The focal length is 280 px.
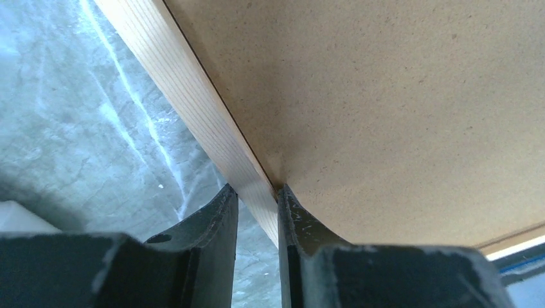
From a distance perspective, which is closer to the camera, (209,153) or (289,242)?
(289,242)

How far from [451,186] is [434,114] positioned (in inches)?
2.66

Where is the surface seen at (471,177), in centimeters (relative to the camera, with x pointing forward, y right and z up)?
(17.4, 12.6, -1.4)

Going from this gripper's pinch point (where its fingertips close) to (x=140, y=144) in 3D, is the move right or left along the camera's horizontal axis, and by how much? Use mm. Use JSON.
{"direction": "left", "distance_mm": 55}

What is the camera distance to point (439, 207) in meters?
0.19

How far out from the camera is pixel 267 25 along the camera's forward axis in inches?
3.76

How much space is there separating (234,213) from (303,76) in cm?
6.5

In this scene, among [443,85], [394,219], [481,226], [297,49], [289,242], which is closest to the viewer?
[289,242]

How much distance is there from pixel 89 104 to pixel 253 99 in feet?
0.22

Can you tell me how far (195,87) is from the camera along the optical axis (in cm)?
10.1

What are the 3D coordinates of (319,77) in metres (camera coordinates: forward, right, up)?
(0.112, 0.019, 0.031)

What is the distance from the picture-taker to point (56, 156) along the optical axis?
124 millimetres

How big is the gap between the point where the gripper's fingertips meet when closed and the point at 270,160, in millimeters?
20

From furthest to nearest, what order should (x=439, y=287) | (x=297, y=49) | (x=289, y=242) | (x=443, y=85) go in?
(x=443, y=85) → (x=297, y=49) → (x=289, y=242) → (x=439, y=287)

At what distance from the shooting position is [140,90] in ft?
0.37

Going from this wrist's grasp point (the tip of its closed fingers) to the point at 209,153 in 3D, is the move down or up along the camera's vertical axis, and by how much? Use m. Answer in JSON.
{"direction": "up", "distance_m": 0.018}

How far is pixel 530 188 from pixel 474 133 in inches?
3.74

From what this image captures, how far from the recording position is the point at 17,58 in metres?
0.10

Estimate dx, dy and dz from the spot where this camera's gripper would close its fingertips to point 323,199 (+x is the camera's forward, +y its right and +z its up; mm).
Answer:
(14, 37, -8)

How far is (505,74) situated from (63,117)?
0.643 ft

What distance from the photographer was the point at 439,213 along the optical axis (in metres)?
0.20

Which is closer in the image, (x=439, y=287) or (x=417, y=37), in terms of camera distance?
(x=439, y=287)

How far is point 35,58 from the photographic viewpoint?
98 mm

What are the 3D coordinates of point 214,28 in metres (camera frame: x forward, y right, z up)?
(0.094, -0.019, 0.043)

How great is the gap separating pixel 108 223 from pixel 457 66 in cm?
19.4

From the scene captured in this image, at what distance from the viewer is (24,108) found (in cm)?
10.8
